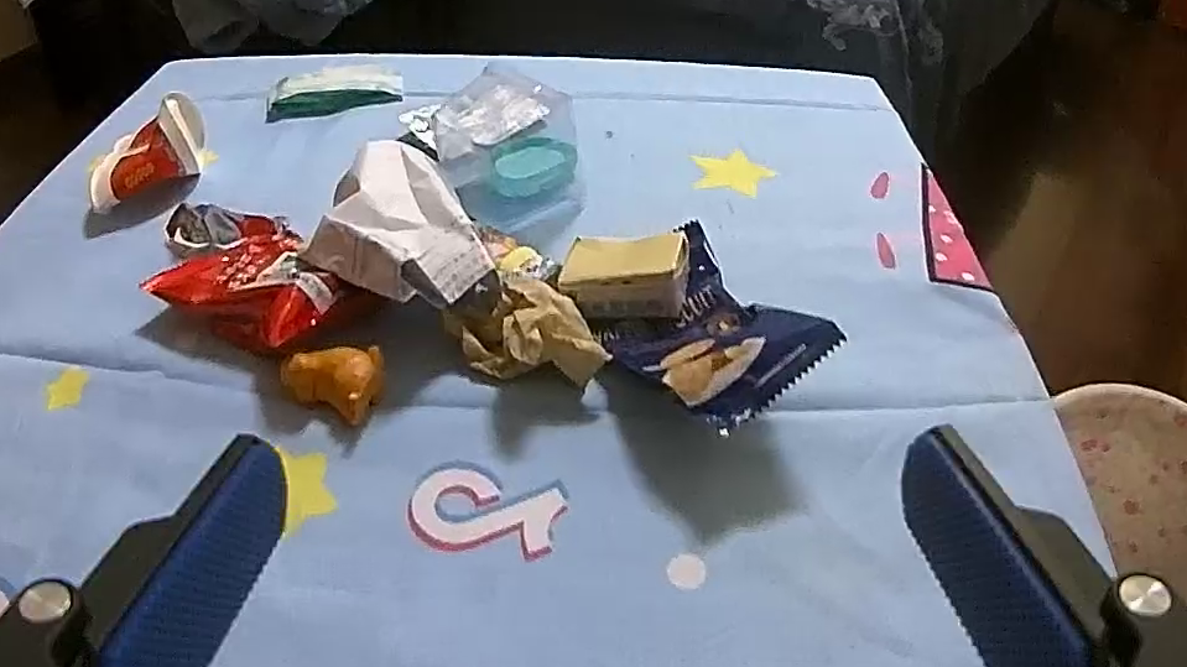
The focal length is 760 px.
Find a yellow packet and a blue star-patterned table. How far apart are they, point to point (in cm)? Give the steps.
Yellow packet: pixel (625, 269), depth ≈ 31.3 cm
Blue star-patterned table: pixel (598, 636), depth ≈ 21.3 cm
Offset in the image plane ≈ 11.1 cm
Depth offset = 31.3 - 21.3 = 10.0 cm
Total distance = √(offset in the image plane² + depth offset²) = √(11.1² + 10.0²) = 14.9 cm
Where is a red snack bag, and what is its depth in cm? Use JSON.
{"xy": [251, 296], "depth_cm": 29.6}
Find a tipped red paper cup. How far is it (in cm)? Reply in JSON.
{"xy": [146, 166], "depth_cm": 37.5}
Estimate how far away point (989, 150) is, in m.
1.44
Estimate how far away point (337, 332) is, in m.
0.32
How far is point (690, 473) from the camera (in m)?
0.27
